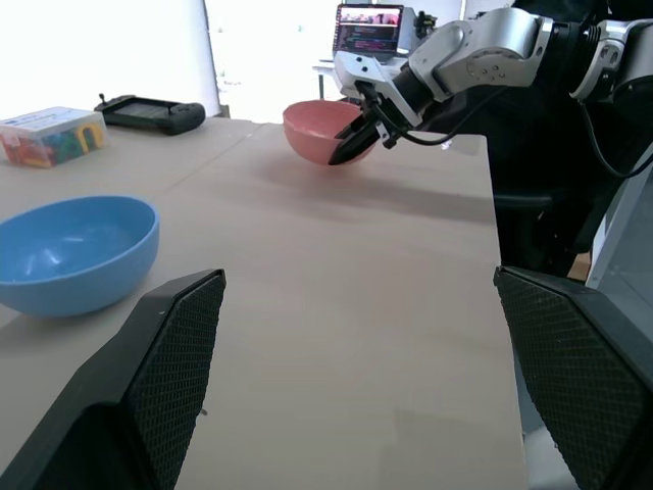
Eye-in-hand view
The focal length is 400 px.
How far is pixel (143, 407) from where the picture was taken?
It's about 0.061 m away.
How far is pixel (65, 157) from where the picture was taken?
It's about 0.606 m away.
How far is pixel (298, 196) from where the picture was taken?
It's about 0.473 m away.
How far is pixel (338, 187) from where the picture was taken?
It's about 0.488 m away.
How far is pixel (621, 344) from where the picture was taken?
It's about 0.064 m away.
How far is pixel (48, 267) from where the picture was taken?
It's about 0.346 m away.
